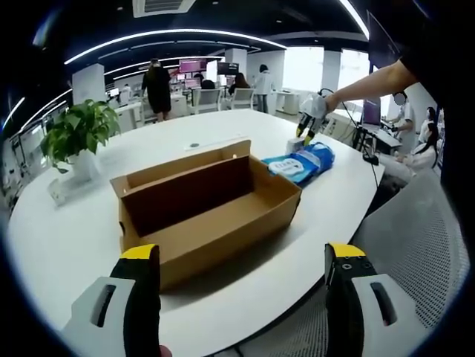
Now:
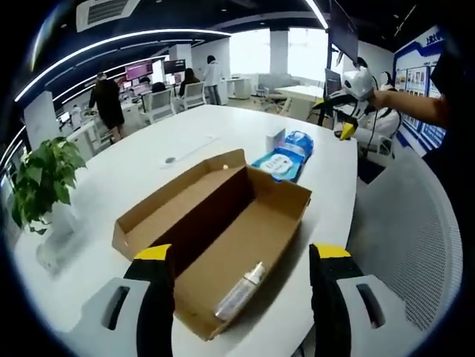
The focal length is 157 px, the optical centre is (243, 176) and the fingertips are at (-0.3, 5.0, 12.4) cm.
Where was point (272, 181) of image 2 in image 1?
[267, 173]
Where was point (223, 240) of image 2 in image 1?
[207, 216]
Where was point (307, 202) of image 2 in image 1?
[296, 201]
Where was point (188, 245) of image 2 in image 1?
[175, 209]
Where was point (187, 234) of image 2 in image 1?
[177, 199]
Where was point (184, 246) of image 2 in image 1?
[170, 207]
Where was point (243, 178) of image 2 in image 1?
[244, 168]
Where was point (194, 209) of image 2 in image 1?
[187, 176]
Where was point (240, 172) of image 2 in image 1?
[241, 159]
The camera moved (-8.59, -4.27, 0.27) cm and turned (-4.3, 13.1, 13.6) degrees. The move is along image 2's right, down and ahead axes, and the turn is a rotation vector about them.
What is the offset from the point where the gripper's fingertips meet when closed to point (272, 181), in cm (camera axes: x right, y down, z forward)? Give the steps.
In image 1: (267, 173)
Lens distortion: small
Without the rotation = (267, 173) rotated by (4.3, -13.1, -13.6) degrees = (228, 160)
Parallax in x = 228 - 272 = -44 px
Pixels from centre = 228 - 243 = -15 px
Depth = (focal length * move right - pixels from centre * move ahead) / parallax = (157 * (-8.59) - (-15) * 0.27) / (-44) = (-1348.63 - (-4.05)) / (-44) = -1344.58 / (-44) = 30.6 cm
Right of the camera = (x - centre x) * depth / focal length = (272 - 243) * 30.6 / 157 = 5.7 cm
Down from the camera = (y - centre y) * depth / focal length = (181 - 176) * 30.6 / 157 = 1.0 cm
From the fingertips = (right, down, depth) - fingertips = (5.7, 1.0, 30.6) - (-0.3, 5.0, 12.4) = (6.0, -4.0, 18.2) cm
Would the fingertips close on that exact spot? no
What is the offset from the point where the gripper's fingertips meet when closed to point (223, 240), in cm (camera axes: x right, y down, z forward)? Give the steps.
In image 1: (207, 216)
Lens distortion: small
Without the rotation = (207, 216) rotated by (4.3, -13.1, -13.6) degrees = (178, 218)
Parallax in x = 178 - 223 = -45 px
Pixels from centre = 178 - 243 = -65 px
Depth = (focal length * move right - pixels from centre * move ahead) / parallax = (157 * (-8.59) - (-65) * 0.27) / (-45) = (-1348.63 - (-17.55)) / (-45) = -1331.08 / (-45) = 29.6 cm
Right of the camera ≈ -3.9 cm
Down from the camera ≈ 12.8 cm
From the fingertips = (right, down, depth) - fingertips = (-3.9, 12.8, 29.6) - (-0.3, 5.0, 12.4) = (-3.6, 7.8, 17.2) cm
Would the fingertips close on that exact spot? no
